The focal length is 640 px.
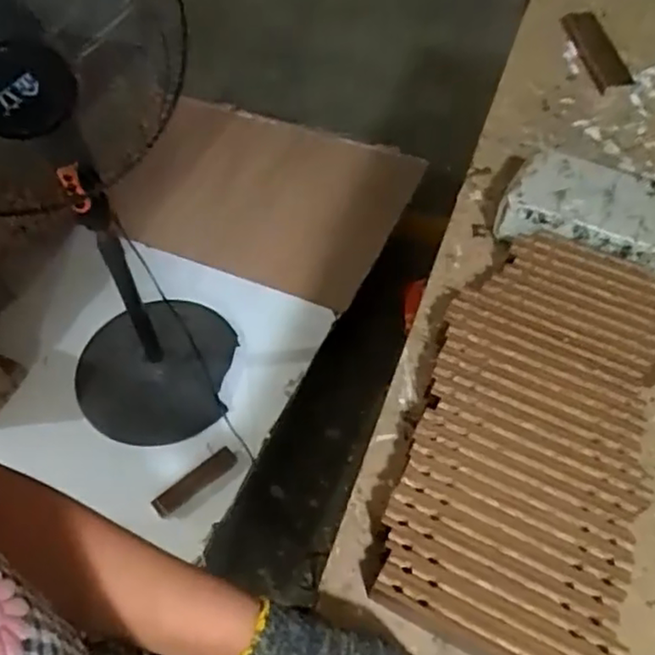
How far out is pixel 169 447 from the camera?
1265 millimetres

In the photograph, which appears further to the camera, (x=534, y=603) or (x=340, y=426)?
(x=340, y=426)

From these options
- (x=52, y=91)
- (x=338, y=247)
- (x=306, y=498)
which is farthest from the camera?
(x=338, y=247)

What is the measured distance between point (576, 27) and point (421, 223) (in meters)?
0.696

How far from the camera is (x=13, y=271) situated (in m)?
1.410

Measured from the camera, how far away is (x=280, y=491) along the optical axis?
4.369 ft

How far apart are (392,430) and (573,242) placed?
10.11 inches

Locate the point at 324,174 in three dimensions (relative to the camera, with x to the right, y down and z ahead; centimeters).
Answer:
(-1.2, -39.5, 167.3)

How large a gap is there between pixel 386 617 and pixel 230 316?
102.3 cm

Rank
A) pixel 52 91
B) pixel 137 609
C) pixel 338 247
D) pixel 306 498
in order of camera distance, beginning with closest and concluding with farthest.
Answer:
pixel 137 609
pixel 52 91
pixel 306 498
pixel 338 247

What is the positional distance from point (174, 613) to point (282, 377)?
0.973 meters

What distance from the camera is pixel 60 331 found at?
4.680ft

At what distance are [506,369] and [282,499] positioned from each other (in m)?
0.857

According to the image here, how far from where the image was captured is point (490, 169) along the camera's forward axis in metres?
0.748

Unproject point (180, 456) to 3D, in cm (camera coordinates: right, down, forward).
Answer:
(-29.5, 25.7, 125.3)

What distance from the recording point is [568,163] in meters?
0.662

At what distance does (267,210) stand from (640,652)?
1396 mm

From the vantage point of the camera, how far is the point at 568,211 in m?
0.630

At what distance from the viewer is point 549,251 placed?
632mm

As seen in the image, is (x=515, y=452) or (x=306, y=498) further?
(x=306, y=498)

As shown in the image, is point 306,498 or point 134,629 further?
point 306,498

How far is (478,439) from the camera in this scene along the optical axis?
519 mm

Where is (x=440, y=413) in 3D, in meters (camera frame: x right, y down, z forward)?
(0.091, 0.070, 0.530)
